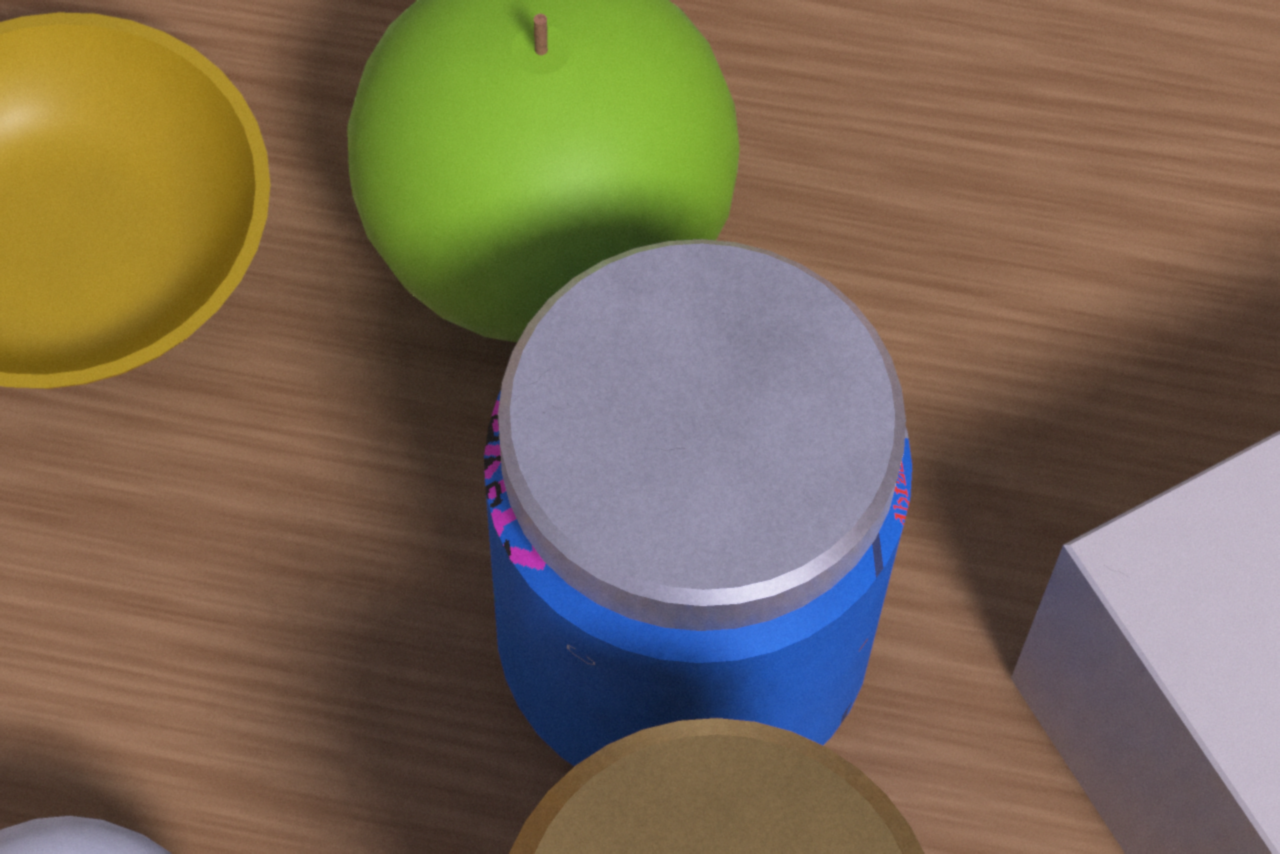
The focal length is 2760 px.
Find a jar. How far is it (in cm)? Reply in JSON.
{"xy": [693, 497], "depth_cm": 45.3}
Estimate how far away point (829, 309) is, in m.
0.469
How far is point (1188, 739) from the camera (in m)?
0.474
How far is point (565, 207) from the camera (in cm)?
52.1
